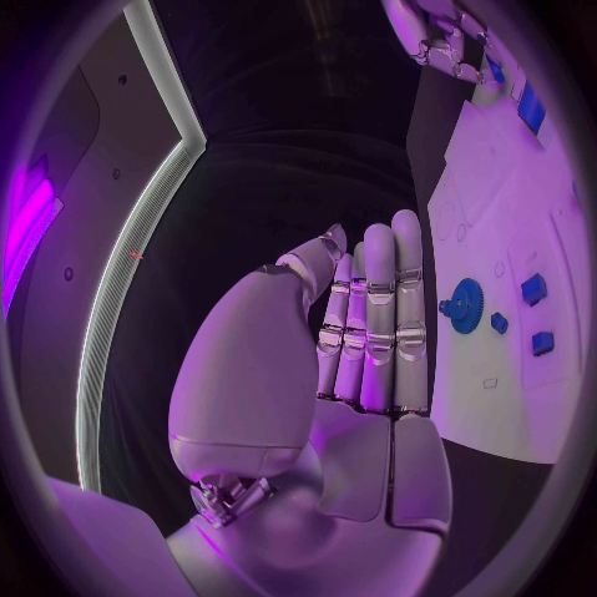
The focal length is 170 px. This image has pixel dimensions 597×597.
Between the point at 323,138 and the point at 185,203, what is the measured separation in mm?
1104

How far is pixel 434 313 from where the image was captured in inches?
9.12

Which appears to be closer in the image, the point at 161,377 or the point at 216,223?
the point at 161,377

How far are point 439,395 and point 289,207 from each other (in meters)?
0.805

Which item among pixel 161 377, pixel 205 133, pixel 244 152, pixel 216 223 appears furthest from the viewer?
pixel 205 133

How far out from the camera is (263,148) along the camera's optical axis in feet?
3.494

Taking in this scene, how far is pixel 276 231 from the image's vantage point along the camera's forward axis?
0.752m

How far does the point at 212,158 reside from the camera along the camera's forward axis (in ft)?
4.132

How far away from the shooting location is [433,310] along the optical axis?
0.780ft

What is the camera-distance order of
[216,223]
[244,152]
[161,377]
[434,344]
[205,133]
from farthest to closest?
1. [205,133]
2. [244,152]
3. [216,223]
4. [161,377]
5. [434,344]

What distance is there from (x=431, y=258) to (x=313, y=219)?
55.0 cm

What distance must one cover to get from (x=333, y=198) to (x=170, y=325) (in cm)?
97.4

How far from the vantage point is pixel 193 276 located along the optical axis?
792 mm

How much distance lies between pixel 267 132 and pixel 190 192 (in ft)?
2.506

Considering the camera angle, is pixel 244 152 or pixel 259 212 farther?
pixel 244 152

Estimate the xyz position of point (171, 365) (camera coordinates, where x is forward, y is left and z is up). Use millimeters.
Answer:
(668, 623, -264)

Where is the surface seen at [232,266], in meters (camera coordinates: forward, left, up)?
(0.744, 0.305, 0.120)

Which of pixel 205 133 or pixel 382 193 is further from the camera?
pixel 205 133

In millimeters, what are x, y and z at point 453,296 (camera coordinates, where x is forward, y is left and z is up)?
(174, -212, 3)

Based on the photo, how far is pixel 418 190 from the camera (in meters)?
0.353

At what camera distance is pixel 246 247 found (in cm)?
76.1

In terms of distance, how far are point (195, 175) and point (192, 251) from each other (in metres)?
0.857

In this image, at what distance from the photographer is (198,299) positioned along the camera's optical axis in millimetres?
736
